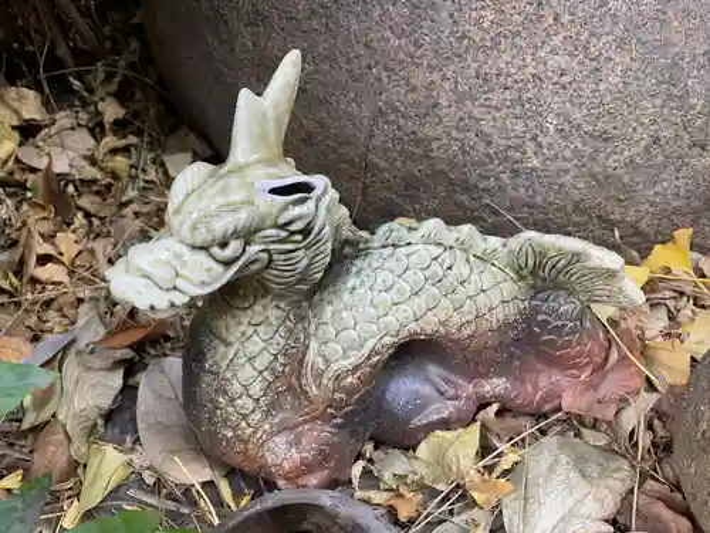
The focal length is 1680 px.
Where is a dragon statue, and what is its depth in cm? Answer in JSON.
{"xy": [354, 310], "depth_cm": 95.0}
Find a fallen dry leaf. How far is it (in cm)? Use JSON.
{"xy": [88, 380], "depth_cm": 105.8}
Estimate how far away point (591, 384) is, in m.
1.03
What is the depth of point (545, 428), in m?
1.04
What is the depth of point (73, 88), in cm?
132.4
